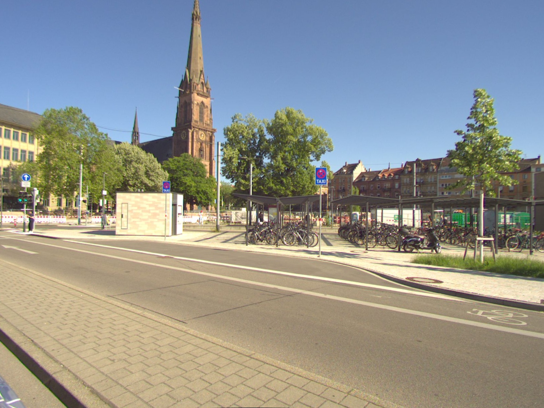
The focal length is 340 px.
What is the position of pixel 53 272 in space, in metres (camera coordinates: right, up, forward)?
(-5.36, -1.63, 8.07)

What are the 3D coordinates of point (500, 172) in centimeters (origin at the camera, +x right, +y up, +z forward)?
(704, 95, 1086)

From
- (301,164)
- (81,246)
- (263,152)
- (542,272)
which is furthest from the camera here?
(263,152)

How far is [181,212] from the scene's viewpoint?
24.2m

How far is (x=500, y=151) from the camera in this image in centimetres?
1113

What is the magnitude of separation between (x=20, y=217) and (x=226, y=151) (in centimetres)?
3888

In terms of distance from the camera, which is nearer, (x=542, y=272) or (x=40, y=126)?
(x=542, y=272)

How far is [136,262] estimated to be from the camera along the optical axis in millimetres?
10633

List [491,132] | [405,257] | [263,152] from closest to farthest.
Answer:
[491,132]
[405,257]
[263,152]

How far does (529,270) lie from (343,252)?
676cm

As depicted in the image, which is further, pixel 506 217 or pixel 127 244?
pixel 506 217

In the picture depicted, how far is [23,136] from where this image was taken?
71.7 meters

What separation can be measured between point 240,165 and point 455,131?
5139 cm

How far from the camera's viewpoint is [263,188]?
195ft

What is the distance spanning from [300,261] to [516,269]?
20.5ft

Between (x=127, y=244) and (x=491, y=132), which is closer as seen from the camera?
(x=491, y=132)

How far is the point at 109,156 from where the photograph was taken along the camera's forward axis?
63830 millimetres

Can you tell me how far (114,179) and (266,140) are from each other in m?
30.4

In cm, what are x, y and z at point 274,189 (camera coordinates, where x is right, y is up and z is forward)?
(33, 250, 5880)

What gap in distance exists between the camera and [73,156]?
59.1 m

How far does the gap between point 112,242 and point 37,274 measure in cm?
1169

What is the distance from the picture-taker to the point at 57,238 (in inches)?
770

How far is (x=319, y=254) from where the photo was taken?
13722mm
